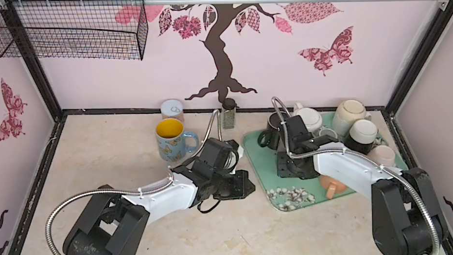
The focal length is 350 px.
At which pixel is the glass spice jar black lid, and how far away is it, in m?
(229, 105), 1.129 m
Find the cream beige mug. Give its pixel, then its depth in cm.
(348, 111), 110.6 cm
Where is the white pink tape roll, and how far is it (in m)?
(171, 108), 1.159 m
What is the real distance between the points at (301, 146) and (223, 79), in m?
0.52
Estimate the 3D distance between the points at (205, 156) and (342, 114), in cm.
56.6
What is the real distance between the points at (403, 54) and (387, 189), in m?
0.80
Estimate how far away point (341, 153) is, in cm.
67.1
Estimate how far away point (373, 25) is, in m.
1.06
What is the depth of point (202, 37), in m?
1.07
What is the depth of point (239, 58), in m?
1.14
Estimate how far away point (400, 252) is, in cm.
53.2
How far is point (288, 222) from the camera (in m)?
0.97
